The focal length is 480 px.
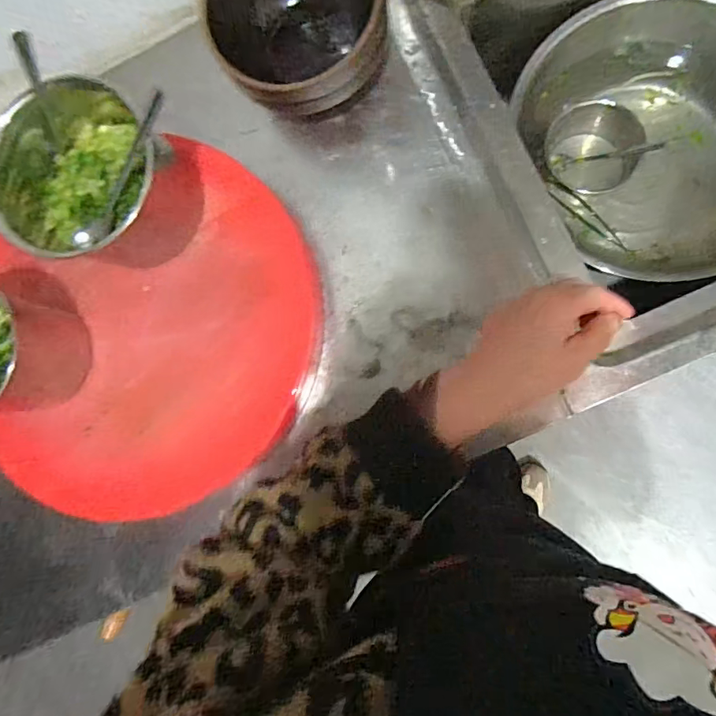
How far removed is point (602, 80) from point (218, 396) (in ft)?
2.271

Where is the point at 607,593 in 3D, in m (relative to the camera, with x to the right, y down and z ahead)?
(0.132, 0.123, 0.243)

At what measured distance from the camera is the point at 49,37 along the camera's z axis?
0.567 metres

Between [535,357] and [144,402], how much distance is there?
41.1 cm

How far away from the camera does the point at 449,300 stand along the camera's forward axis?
498 millimetres

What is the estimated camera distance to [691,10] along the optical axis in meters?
0.663

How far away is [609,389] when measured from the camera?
46.0 cm

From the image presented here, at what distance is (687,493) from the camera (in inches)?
41.55

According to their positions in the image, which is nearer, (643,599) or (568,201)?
(643,599)

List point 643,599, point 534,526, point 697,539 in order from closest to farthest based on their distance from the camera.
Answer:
point 643,599 < point 534,526 < point 697,539

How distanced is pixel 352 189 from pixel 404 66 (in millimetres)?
146

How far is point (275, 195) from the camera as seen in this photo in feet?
1.720

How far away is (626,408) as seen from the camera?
3.691 feet

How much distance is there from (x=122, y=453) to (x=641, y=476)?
1.116 m

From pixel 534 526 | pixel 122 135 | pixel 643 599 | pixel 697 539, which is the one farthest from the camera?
pixel 697 539

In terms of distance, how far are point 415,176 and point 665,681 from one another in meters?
0.469

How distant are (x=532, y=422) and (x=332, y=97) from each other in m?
0.383

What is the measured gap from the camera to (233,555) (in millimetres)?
313

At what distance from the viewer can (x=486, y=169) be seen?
505 mm

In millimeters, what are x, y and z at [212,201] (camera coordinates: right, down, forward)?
(-149, -166, 519)

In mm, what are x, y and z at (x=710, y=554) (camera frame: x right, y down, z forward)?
(808, 448, 1024)

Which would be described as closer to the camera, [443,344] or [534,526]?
[443,344]
